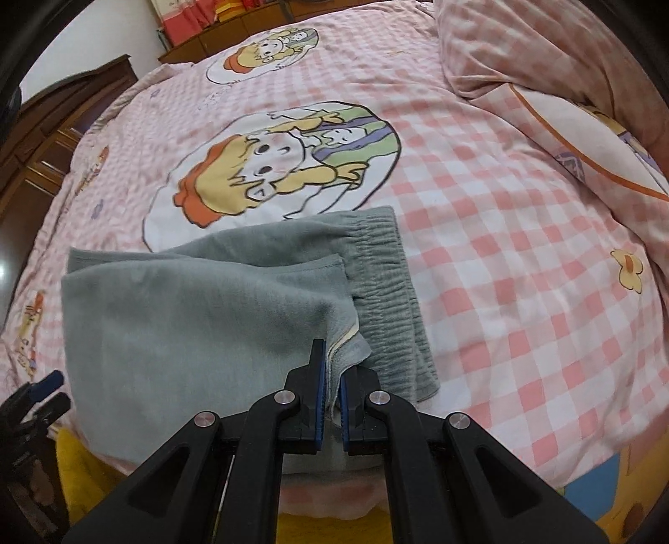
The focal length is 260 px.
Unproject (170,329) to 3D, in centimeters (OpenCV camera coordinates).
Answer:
(-10.2, 3.0, 13.5)

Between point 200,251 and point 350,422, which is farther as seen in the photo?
point 200,251

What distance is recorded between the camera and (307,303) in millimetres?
126

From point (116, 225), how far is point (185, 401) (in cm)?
35.9

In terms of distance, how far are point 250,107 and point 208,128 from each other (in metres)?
0.081

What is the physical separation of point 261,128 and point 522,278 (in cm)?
34.4

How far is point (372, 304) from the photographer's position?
0.427ft

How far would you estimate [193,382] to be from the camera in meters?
0.124

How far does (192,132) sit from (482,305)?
0.499 meters

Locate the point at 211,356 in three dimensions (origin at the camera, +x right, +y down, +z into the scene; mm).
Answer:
(-69, 42, 129)

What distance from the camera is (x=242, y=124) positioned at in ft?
1.032

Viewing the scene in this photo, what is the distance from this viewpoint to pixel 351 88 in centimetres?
30.2

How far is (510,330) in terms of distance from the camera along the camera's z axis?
0.413ft

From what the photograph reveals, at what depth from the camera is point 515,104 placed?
7.23 inches

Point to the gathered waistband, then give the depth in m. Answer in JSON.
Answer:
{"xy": [384, 285], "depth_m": 0.132}

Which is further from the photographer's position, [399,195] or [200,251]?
[399,195]

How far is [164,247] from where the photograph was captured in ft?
0.748

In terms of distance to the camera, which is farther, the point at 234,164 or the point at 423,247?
the point at 234,164
